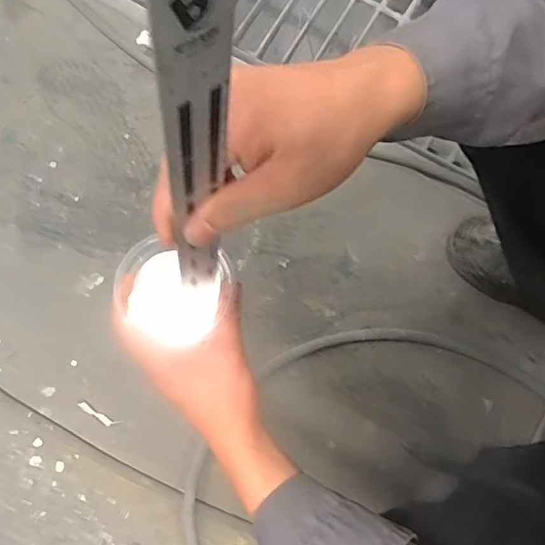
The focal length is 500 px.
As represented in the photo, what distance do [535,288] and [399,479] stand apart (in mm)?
291

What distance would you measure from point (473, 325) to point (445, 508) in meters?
0.375

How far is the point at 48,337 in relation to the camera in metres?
0.663

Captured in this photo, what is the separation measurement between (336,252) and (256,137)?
1.649ft

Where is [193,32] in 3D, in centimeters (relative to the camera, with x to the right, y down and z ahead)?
(-2.7, -7.8, 16.8)

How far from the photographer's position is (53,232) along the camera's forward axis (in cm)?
70.4

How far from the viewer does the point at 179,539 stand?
0.614 metres

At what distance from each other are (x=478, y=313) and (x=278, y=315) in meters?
0.282

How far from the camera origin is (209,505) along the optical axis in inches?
24.59

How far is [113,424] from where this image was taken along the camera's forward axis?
0.638m

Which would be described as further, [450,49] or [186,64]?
[450,49]

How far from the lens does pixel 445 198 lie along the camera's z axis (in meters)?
0.750

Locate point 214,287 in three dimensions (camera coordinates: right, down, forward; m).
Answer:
(-0.049, 0.013, 0.395)

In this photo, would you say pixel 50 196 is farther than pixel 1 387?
Yes

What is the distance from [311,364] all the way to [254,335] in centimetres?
8.8

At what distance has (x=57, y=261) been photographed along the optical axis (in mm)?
693

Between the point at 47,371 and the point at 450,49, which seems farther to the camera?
the point at 47,371

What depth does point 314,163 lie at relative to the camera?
25.4cm

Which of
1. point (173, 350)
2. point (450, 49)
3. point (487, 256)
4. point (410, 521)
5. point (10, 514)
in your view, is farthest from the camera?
point (487, 256)

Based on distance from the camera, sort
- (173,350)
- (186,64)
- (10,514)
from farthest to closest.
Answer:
(10,514), (173,350), (186,64)

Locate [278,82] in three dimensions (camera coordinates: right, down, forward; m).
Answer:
(0.001, -0.089, 0.244)

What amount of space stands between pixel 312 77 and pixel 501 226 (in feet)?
1.468

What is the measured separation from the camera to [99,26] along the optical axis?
78.7 centimetres
